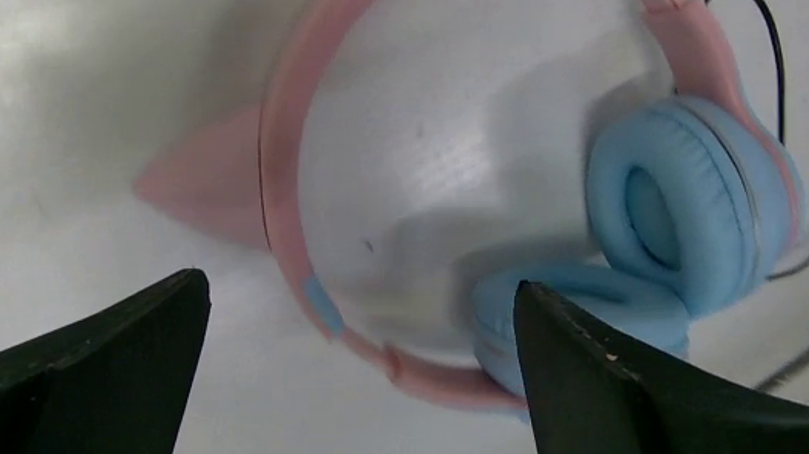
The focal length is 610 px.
For alignment with the headphones located at <275, 125>, would you move the gripper left or right?
Answer: left
How far in front of the tool tip does the headphones located at <275, 125> sit along the gripper's axis, ignoring sideways offset?
Answer: 3.0 inches
